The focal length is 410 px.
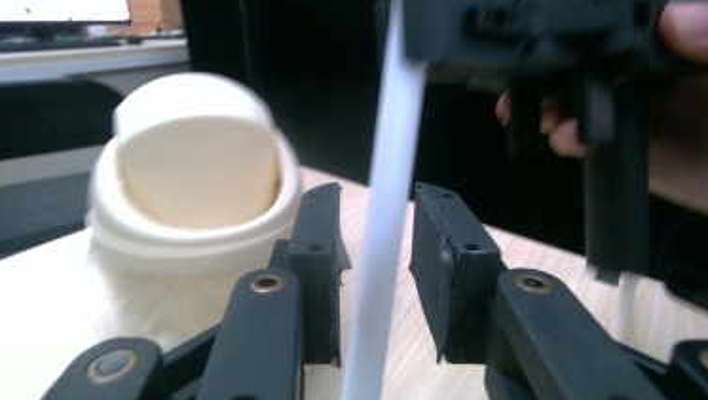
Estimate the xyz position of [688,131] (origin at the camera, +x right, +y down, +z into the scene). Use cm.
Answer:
(15.5, -3.2, 19.6)

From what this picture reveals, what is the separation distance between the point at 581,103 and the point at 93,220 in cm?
25.1

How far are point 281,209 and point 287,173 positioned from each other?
0.028m

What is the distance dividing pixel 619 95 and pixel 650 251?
6.7 cm

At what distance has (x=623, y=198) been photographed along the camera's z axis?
17.4cm

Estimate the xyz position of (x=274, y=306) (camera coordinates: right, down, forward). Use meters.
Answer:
(-0.012, 0.016, 0.063)

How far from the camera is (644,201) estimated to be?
17.5 cm

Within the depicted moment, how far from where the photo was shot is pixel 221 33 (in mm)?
1501

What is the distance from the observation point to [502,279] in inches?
2.85

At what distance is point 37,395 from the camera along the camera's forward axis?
0.287m

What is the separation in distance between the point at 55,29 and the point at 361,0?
1.213 meters

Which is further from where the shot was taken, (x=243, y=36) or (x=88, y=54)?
(x=243, y=36)

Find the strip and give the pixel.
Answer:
[382, 241]

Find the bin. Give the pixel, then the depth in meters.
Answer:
(196, 184), 0.243 meters

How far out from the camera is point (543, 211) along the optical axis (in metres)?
1.098

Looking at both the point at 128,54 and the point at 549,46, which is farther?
the point at 128,54

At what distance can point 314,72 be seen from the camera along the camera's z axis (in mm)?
1524

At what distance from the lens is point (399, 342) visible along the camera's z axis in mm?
350

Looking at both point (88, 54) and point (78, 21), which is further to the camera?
point (78, 21)
